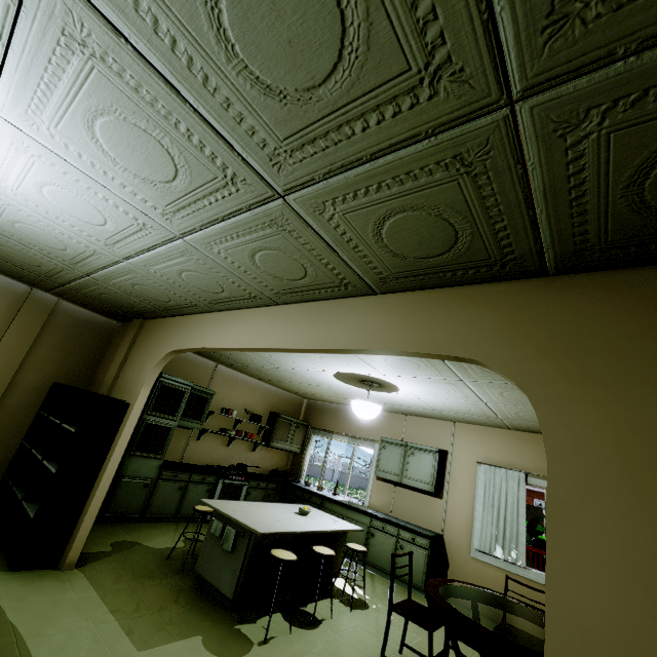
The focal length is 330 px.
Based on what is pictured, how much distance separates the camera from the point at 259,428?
7.56 metres

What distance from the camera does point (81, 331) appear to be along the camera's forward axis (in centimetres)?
501

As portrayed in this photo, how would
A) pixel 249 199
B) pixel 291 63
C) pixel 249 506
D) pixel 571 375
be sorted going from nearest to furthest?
pixel 291 63 → pixel 571 375 → pixel 249 199 → pixel 249 506

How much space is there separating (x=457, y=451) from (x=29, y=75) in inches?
270

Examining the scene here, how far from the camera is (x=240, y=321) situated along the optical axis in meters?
3.22

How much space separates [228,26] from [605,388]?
6.21 feet

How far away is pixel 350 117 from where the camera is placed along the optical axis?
1.15m

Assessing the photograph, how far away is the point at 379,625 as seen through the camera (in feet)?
12.6

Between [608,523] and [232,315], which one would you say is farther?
[232,315]

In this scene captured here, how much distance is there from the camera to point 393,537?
564cm

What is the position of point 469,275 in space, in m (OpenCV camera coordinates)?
(0.79, -0.30, 1.84)

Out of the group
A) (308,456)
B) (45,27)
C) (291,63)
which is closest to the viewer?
(291,63)

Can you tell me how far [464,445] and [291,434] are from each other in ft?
12.9

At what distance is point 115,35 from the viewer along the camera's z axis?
108 cm

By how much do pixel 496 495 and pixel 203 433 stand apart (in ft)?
17.4

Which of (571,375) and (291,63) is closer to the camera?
(291,63)

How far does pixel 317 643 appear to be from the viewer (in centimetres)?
318

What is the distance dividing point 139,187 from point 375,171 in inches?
52.7

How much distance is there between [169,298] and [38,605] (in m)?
2.81

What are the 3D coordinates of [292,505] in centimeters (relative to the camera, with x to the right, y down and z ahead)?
(-57, 277, 513)

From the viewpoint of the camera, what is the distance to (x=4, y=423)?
4.33 meters

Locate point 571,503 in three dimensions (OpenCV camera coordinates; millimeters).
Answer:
(951, 685, 1286)
